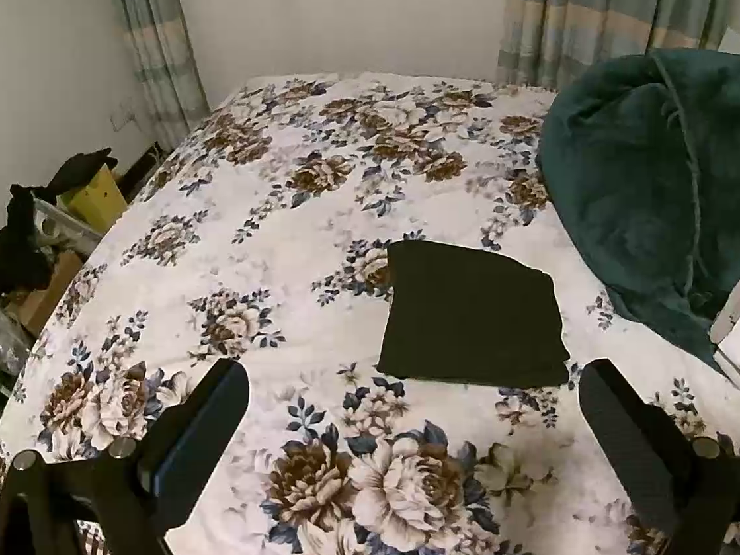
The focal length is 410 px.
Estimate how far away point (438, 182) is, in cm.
102.4
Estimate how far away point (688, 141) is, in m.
0.762
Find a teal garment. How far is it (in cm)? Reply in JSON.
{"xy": [678, 168], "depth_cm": 75.7}
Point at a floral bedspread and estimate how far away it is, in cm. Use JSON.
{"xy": [407, 514], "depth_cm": 54.0}
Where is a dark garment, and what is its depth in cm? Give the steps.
Position in the image: (476, 317)
Endpoints: (391, 307), (561, 322)
Size in the image = √((561 − 391)² + (322 − 307)²) = 171 px
Physical size ≈ 31.7 cm
Depth = focal length × physical size ÷ size in the image = 410 × 31.7 ÷ 171 = 76.0 cm
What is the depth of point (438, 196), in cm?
98.9
